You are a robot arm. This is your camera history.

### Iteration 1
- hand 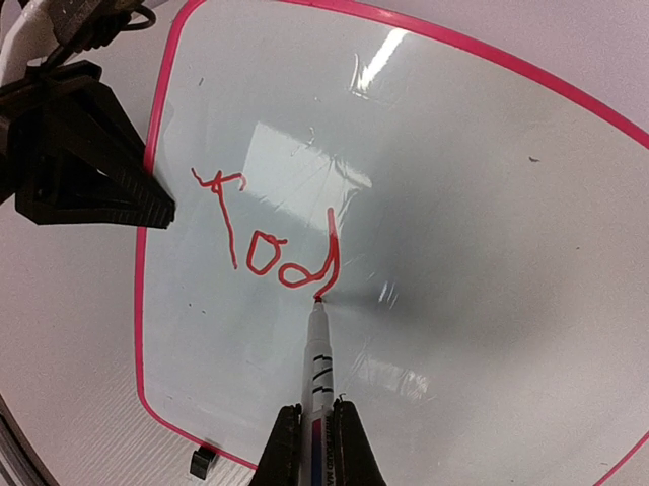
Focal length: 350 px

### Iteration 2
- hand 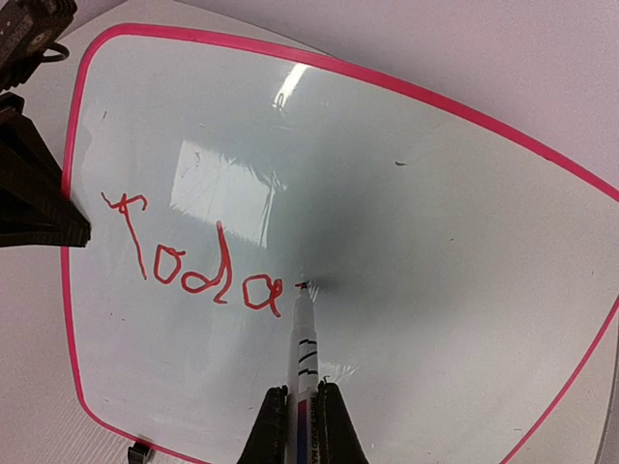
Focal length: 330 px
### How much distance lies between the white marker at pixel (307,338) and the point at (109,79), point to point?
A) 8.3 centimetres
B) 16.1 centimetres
B) 16.1 centimetres

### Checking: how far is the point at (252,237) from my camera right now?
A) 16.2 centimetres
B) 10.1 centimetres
A) 16.2 centimetres

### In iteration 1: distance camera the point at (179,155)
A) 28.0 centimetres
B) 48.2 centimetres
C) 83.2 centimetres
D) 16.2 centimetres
D) 16.2 centimetres

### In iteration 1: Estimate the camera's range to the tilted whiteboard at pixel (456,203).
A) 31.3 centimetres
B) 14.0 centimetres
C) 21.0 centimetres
B) 14.0 centimetres

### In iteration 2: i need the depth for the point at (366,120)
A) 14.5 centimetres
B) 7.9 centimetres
A) 14.5 centimetres

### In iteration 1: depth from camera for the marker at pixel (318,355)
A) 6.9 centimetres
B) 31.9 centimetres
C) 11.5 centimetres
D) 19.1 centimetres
C) 11.5 centimetres

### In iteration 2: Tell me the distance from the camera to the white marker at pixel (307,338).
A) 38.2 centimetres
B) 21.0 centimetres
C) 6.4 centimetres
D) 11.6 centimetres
D) 11.6 centimetres

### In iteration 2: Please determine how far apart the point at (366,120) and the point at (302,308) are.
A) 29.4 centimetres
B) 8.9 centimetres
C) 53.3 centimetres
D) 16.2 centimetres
B) 8.9 centimetres

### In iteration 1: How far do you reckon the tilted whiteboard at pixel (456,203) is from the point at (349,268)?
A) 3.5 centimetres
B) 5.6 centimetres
B) 5.6 centimetres

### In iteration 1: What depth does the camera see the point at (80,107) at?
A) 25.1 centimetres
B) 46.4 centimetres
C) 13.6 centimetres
C) 13.6 centimetres

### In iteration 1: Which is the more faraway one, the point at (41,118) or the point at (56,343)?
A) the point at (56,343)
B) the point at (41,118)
A) the point at (56,343)

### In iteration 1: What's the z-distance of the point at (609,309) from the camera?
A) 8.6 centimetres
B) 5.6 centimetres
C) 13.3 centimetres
C) 13.3 centimetres

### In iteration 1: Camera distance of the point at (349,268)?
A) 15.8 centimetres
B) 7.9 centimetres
A) 15.8 centimetres

